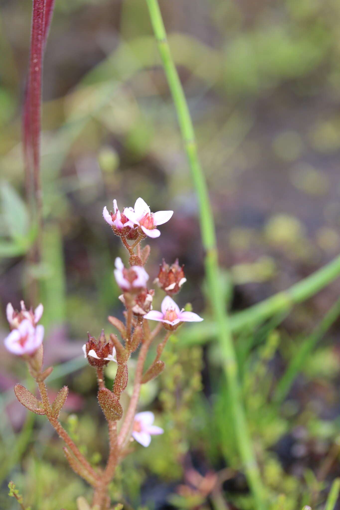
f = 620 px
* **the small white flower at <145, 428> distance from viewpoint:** 11.2cm
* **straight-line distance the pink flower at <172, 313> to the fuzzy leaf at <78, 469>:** 3.1cm
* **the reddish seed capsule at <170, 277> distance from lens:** 10.0cm
